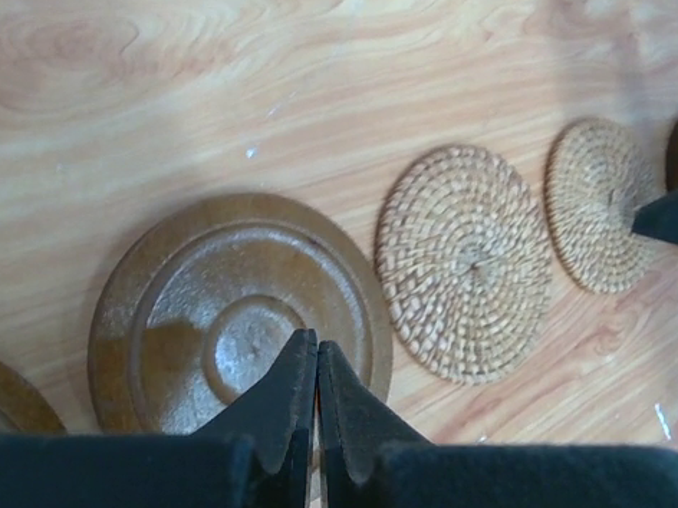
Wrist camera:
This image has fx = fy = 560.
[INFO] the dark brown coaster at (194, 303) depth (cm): 17.8
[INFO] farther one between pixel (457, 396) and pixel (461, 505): pixel (457, 396)
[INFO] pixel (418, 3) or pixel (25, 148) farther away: pixel (418, 3)
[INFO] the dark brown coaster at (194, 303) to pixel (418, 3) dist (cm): 17.1
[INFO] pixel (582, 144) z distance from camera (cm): 30.8
